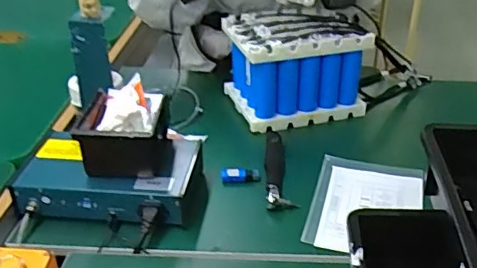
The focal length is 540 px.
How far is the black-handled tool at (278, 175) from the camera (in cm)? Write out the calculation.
Opposite edges: (274, 131), (282, 209)
Actual size parallel to the image plane ≈ 12.7 cm
Size in the image = √((282 - 274)² + (209 - 131)²) = 78 px
Depth = focal length · actual size / size in the image = 540 · 12.7 / 78 = 87.9 cm
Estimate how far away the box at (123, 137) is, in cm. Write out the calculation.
Opposite edges: (70, 133), (167, 133)
Actual size parallel to the image plane ≈ 13.9 cm
Size in the image = 167 - 70 = 97 px
Depth = focal length · actual size / size in the image = 540 · 13.9 / 97 = 77.4 cm
